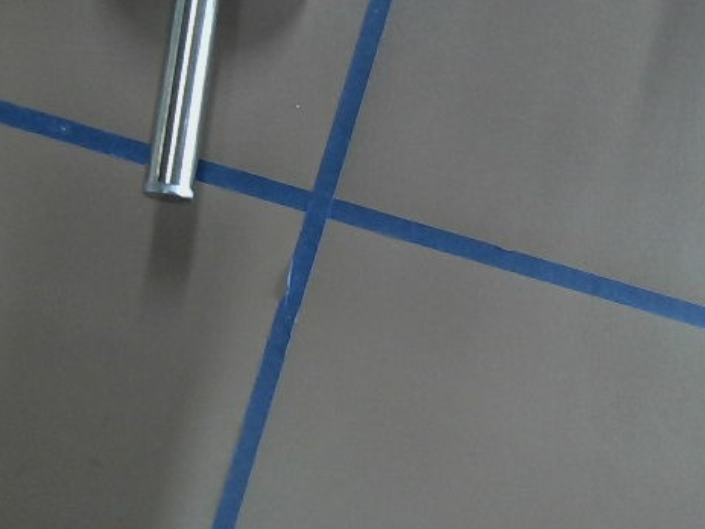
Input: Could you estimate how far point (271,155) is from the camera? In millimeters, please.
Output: Approx. 320 mm
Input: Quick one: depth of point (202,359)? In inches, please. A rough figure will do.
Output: Approx. 13 in
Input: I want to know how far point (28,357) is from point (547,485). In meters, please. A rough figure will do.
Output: Approx. 0.24 m
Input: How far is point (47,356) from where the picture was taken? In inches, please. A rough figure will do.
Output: Approx. 12 in
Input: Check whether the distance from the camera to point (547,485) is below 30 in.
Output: Yes
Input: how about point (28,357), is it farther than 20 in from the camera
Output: No
